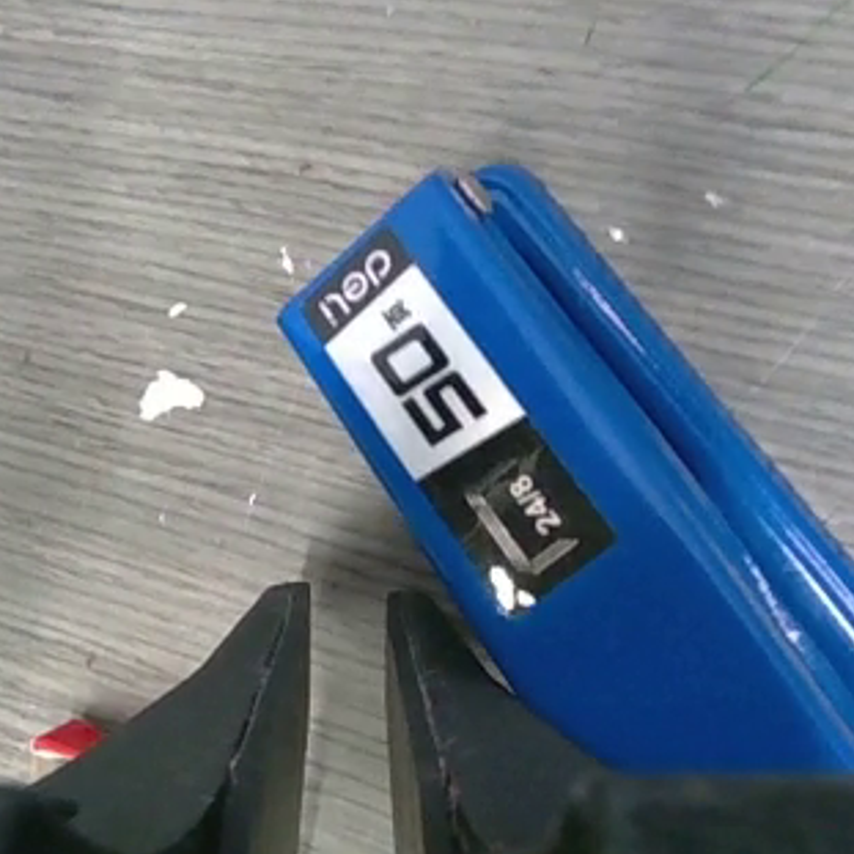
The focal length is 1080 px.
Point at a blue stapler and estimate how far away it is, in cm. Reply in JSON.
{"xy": [646, 580], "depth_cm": 9.7}
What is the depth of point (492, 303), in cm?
10.4
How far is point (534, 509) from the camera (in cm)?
10.2
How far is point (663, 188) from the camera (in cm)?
13.1
